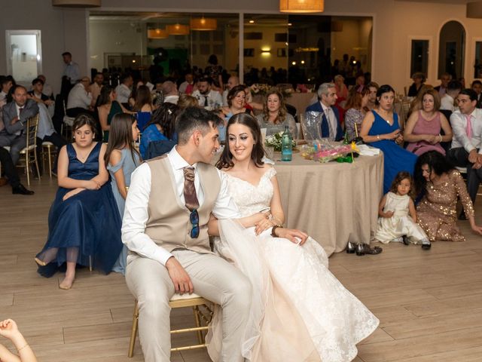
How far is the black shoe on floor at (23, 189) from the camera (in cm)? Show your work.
Opposite edges: (11, 189), (33, 191)
Real size: about 26.9 cm
Size in the image = sqrt((33 - 11)^2 + (191 - 189)^2) = 22 px
Focal length: about 670 px
Depth = focal length * real size / size in the image = 670 * 26.9 / 22 = 819.2 cm
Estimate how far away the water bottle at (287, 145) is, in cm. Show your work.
Opposite edges: (286, 126), (286, 161)
Real size: about 28.7 cm
Size in the image = 161 - 126 = 35 px
Depth = focal length * real size / size in the image = 670 * 28.7 / 35 = 549.4 cm
